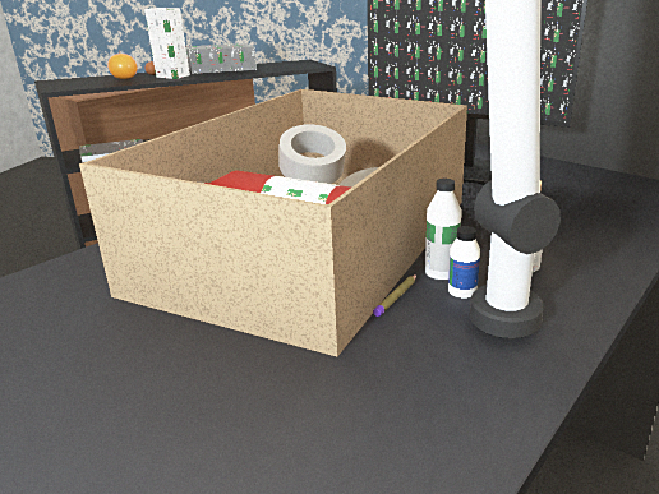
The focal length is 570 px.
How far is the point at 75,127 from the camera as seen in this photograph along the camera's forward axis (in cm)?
201.1

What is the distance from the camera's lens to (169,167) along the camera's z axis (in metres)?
1.00

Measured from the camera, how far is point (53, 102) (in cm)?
205.8

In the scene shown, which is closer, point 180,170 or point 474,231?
point 474,231

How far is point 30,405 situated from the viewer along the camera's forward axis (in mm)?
736

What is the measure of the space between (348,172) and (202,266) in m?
0.60

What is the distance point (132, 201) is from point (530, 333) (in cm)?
59.4

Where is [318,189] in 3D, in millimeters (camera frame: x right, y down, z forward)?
(-16, -89, 881)

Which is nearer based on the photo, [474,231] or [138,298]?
[474,231]

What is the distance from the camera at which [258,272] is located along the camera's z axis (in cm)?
78.0

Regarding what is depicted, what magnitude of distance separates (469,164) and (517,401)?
869mm

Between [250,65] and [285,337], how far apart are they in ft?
4.21

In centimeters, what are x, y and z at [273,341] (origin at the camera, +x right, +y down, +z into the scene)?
(-7.7, 13.3, 81.9)

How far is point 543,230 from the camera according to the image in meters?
0.72

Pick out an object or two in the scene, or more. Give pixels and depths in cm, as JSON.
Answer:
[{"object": "bottle", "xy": [441, 229], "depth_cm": 90.4}, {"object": "monitor", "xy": [450, 47], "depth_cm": 132.0}, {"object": "marker", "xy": [393, 296], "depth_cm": 88.3}]

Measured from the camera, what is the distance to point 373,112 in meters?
1.25

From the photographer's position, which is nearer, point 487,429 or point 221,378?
point 487,429

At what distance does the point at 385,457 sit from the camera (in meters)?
0.61
